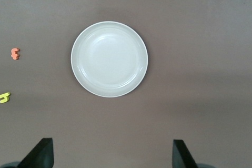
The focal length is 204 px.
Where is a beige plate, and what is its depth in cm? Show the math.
Location: (109, 59)
Edges: (70, 59), (148, 59)
Size in the image = 148 - 70 = 78 px
Real size ≈ 20.0 cm
Depth = focal length * real size / size in the image = 204 * 20.0 / 78 = 52.3 cm
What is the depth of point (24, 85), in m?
0.565
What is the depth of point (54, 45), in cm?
54.4
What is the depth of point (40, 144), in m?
0.135
